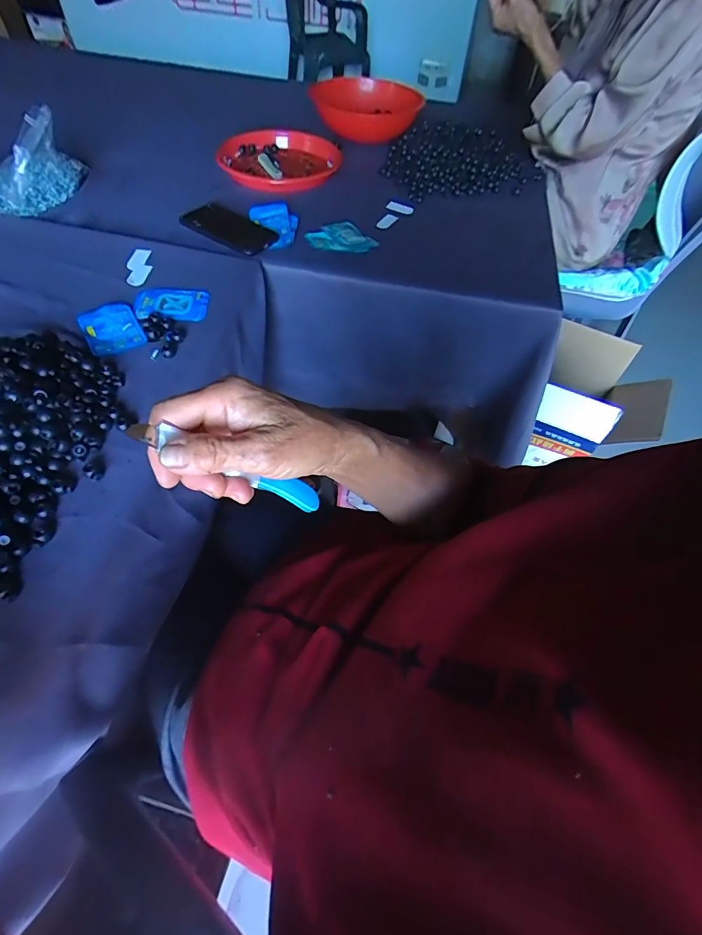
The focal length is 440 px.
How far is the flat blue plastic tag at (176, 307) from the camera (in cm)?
59.0
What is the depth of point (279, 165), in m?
0.829
